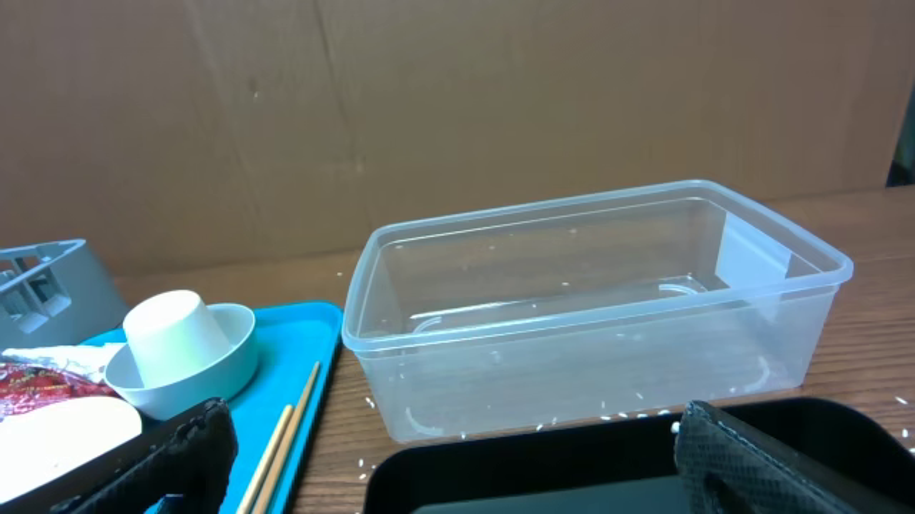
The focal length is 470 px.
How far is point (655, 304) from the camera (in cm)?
26.7
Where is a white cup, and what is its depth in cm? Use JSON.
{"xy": [176, 337], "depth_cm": 36.0}
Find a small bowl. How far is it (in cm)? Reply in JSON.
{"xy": [163, 400], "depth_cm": 35.1}
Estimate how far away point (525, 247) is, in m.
0.438
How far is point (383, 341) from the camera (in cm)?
27.6
